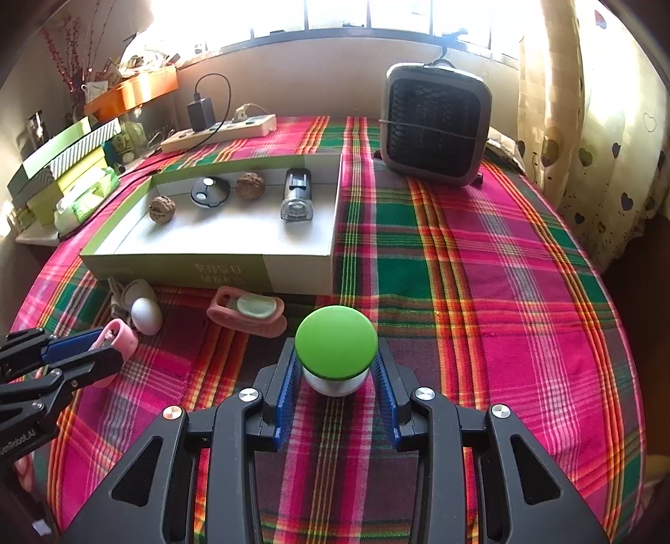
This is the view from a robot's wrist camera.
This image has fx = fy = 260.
Input: Depth reading at the green tray seen at 218,274? Give it in m. Reply in plain English.
Output: Estimated at 0.153 metres.
Input: Who is nearer to the camera, the pink case seen at 247,312 or the plaid-covered bench seen at 482,268? Reply in plain English.
Output: The pink case is nearer.
Input: What depth would a depth sensor at the camera report for the green-capped knob seen at 335,347? Give it in m. Reply in plain English.
Output: It's 0.099 metres away.
Input: Before I do anything, I need to know how wide the green-capped knob seen at 335,347 is. Give it in m. Reply in plain English.
Output: Looks like 0.032 metres.
Input: How wide do my fingers need to spread to hold the small black lamp seen at 298,193? Give it in m. Reply in plain English.
Output: Maybe 0.022 metres.
Input: how far between the green tray seen at 218,274 and the pink case seen at 247,312
Give it in m. Reply in plain English.
Output: Around 0.040 metres.
